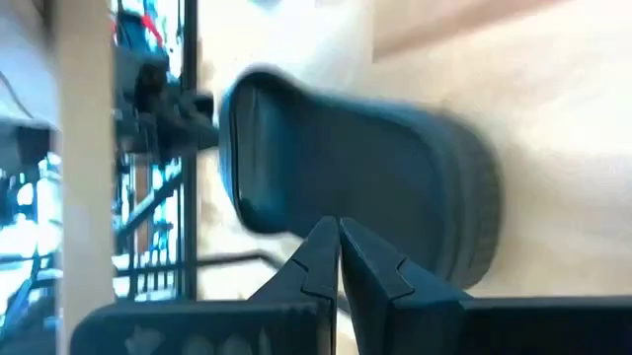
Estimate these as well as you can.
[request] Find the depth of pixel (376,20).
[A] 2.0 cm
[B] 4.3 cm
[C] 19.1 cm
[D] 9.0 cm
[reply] C
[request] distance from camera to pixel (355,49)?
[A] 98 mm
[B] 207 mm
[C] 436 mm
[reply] B
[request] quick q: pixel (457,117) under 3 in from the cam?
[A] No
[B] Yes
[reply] A
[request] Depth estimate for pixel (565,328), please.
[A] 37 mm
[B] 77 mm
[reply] A
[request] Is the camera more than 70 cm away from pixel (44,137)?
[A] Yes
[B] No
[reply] B
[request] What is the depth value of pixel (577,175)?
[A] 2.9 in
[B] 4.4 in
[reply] B
